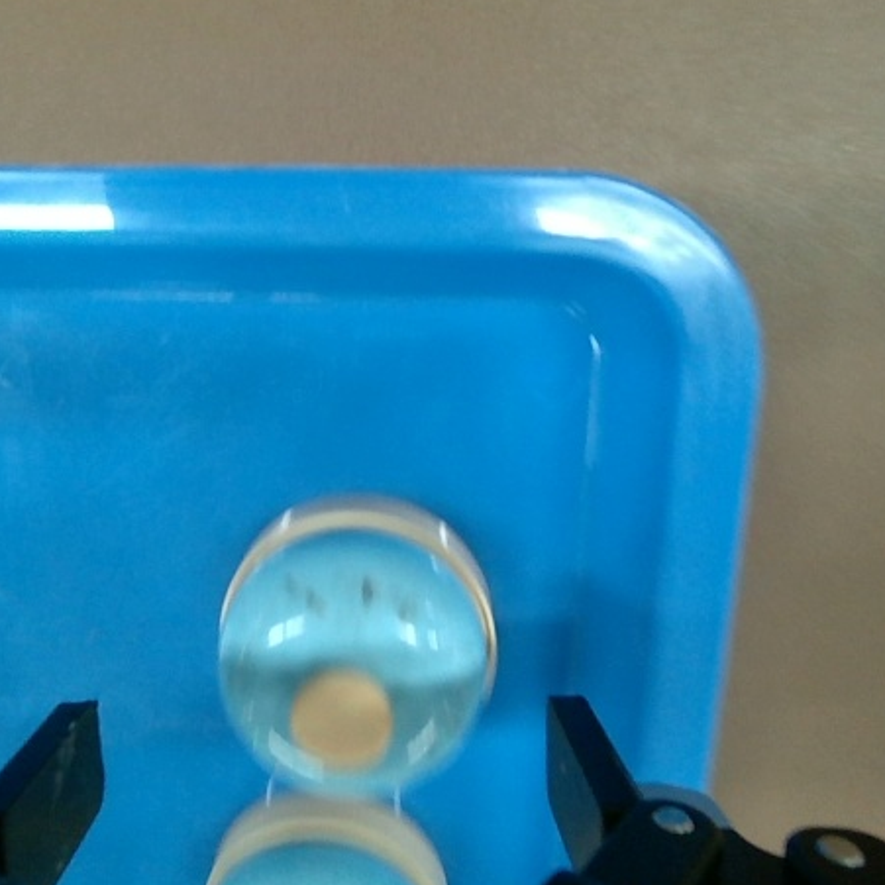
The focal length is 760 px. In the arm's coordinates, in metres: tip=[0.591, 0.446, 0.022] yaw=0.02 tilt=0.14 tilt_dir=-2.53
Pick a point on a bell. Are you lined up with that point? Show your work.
Bell: at (358, 640)
Spot straight below the gripper: (323, 713)
Error right in the image ≈ 0.009 m
Error up in the image ≈ 0.023 m
Image right, in the arm's axes = (cos(yaw), sin(yaw)) = (cos(0.02), sin(0.02)) = (1.000, 0.020)
Image up, in the arm's axes = (-sin(yaw), cos(yaw)) = (-0.020, 1.000)
Move = error right * image right + error up * image up = 0.009 * (1.000, 0.020) + 0.023 * (-0.020, 1.000) = (0.009, 0.023) m
Goal = tip + move = (0.591, 0.446) + (0.009, 0.023) = (0.600, 0.469) m
Distance to move = sqrt(0.009^2 + 0.023^2) = 0.025 m
Lined up (within 0.02 m)? 0.025 >= 0.02, so no
